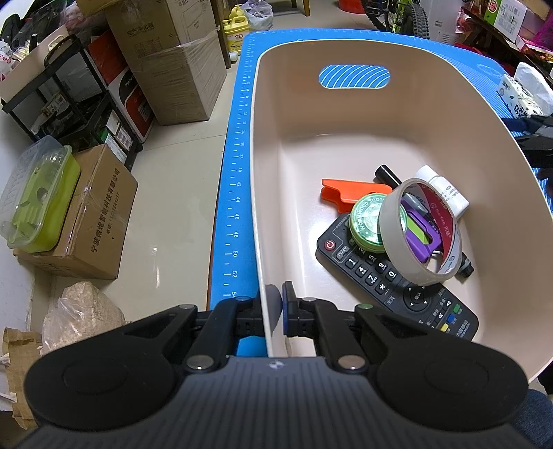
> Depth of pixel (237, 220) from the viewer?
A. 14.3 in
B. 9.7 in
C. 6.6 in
B. 9.7 in
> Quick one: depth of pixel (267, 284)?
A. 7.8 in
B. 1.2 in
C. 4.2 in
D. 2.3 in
C. 4.2 in
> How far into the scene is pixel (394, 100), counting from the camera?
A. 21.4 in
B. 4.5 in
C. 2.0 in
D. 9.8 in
D. 9.8 in
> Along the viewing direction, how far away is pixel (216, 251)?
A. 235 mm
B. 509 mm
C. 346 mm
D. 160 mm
A. 235 mm
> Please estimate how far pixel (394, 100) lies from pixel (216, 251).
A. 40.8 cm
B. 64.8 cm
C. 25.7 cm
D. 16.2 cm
C. 25.7 cm
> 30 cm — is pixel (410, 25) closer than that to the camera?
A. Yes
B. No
B. No
